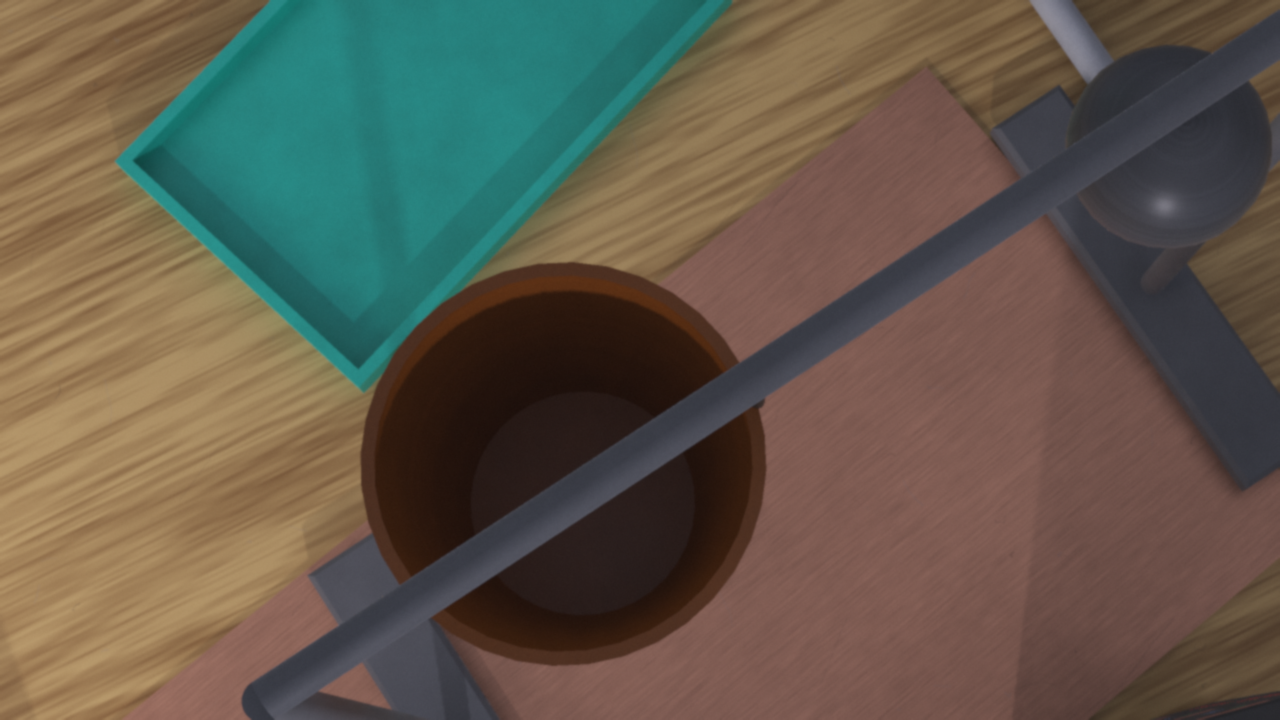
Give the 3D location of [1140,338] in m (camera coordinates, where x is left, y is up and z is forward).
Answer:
(-0.181, 0.008, 0.928)

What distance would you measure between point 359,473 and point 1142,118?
477 mm

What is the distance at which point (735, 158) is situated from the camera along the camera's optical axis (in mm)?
956

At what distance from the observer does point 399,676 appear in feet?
3.00

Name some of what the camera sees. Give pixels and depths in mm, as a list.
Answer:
- ball (1182, 165): 552 mm

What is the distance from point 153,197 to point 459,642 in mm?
199

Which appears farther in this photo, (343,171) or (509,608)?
(343,171)

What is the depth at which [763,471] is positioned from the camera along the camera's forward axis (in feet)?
1.80

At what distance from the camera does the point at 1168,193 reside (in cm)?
55.5

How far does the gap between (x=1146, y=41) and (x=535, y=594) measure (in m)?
0.43

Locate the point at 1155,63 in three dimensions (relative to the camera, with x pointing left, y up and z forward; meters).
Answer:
(-0.113, 0.065, 0.560)

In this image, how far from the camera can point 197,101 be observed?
957mm

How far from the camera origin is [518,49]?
0.96 meters

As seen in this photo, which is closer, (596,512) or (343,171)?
(596,512)

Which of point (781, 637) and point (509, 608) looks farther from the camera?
point (781, 637)

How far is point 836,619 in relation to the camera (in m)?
0.92

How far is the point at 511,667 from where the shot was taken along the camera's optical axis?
925 millimetres

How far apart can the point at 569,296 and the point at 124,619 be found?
0.42 metres
